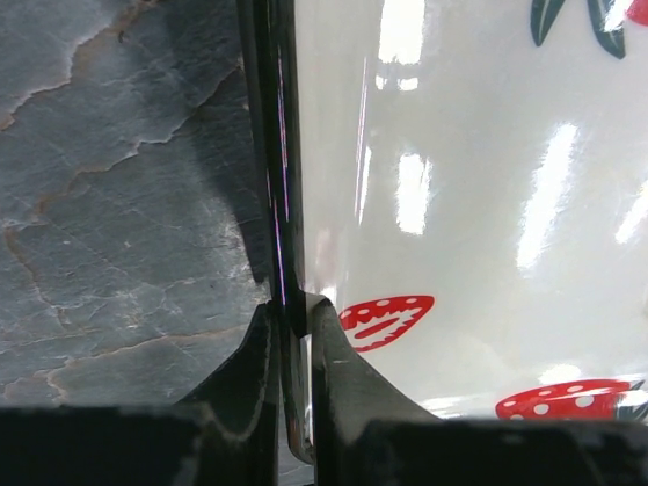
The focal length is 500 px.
- what depth is the spot at [592, 111] at
Give it in centimetres. Return JSON.
- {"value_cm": 11.7}
- Compute the depth of the spot at [64, 41] in camera coordinates. Give it in centimetres. Return JSON.
- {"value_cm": 8.9}
- At what distance from the camera does the spot at [219, 40] appear? Give it in centimetres. Return JSON.
- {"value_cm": 9.4}
- Quick sanity check: the spot at [15, 35] more than 4.1 centimeters out from the camera? Return JSON.
- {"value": true}
- What is the depth value of the spot at [372, 306]? Give it in centimetres. Return JSON.
- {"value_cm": 16.2}
- So how far is the spot at [372, 306] from the spot at [15, 35]? Give it in centimetres. Return JSON.
- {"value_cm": 11.7}
- Under 40 centimeters from the camera, the spot at [505, 316]? Return JSON.
- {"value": true}
- Estimate how far the spot at [592, 111] lies from the spot at [219, 40] in the physical scene. Give it in centimetres. Return JSON.
- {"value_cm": 8.5}
